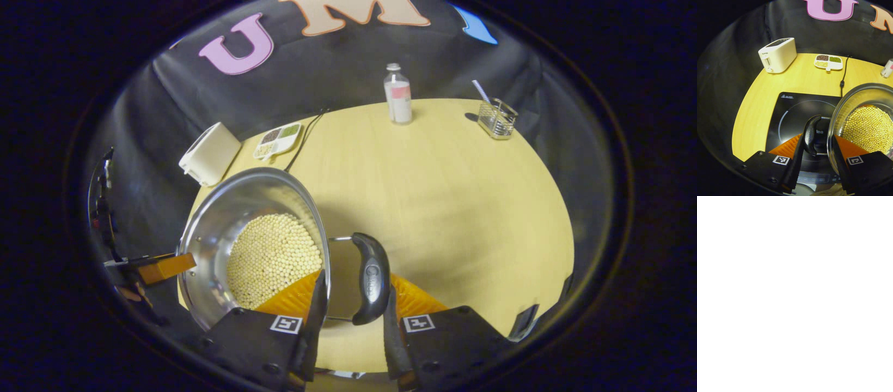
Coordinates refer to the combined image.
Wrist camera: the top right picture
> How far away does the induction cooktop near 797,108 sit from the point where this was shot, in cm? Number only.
26.1
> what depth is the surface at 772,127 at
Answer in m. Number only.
0.243
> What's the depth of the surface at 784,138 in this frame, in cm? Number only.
21.9
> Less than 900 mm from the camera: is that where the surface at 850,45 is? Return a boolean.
true
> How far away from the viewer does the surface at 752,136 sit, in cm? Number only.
28.0
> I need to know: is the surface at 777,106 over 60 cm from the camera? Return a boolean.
false
